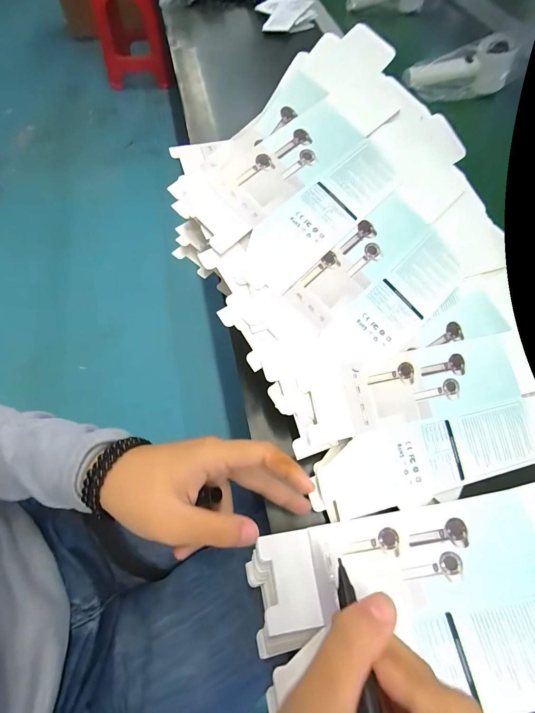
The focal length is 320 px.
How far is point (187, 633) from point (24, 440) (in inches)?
9.36

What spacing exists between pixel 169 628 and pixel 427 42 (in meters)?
1.245

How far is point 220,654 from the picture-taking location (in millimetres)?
299

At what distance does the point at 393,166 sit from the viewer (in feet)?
1.053

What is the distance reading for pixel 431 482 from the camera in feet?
0.845

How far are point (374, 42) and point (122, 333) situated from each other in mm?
2082

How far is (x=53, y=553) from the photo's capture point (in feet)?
1.046

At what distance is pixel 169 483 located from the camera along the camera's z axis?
0.668ft

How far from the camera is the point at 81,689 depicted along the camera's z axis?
0.940 ft

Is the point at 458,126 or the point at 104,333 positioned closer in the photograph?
the point at 458,126

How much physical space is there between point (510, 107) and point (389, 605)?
779 millimetres

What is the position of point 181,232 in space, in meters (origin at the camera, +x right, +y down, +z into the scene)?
(-0.103, -0.149, 0.387)

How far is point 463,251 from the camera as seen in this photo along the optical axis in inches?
12.37

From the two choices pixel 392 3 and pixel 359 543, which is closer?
pixel 359 543

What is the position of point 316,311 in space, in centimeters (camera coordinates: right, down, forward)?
(4.1, -3.8, 26.9)

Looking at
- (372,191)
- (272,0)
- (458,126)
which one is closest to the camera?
(372,191)

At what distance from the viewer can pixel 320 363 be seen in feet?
0.855

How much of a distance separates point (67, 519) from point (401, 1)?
1152 millimetres

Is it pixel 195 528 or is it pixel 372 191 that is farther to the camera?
pixel 372 191

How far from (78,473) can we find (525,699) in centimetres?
31.0

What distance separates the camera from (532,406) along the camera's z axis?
0.949 ft

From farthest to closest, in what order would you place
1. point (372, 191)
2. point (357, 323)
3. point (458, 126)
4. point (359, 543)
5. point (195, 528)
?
1. point (458, 126)
2. point (372, 191)
3. point (357, 323)
4. point (359, 543)
5. point (195, 528)

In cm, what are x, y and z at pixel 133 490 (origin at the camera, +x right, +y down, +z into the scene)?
(-8.4, 8.4, 20.3)
